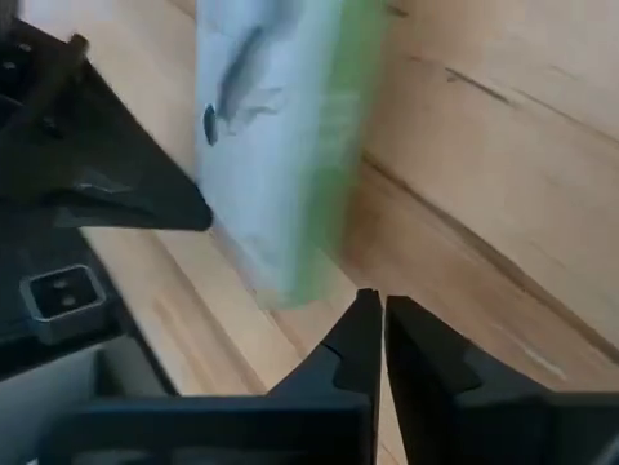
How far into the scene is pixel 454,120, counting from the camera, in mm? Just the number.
107
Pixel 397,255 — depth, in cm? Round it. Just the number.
13
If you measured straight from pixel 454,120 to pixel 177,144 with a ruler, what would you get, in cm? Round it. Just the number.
15
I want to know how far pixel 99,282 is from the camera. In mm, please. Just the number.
339
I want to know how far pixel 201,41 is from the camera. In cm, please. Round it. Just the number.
15
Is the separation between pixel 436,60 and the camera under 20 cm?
yes
